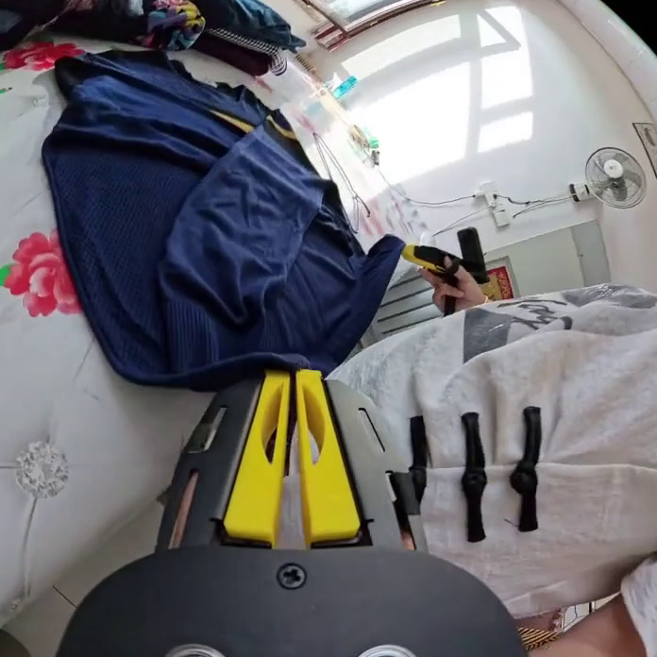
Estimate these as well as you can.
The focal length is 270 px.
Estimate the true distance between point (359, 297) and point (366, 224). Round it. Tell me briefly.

Looks like 0.41 m.

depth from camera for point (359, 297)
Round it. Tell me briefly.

0.52 m.

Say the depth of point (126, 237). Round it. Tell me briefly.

0.18 m or so.

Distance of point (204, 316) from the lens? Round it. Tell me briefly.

Maybe 0.21 m.

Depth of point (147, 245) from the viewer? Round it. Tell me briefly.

0.20 m or so.

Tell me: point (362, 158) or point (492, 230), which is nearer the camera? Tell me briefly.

Point (362, 158), it seems.

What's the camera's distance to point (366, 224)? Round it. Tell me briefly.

That's 0.82 m.

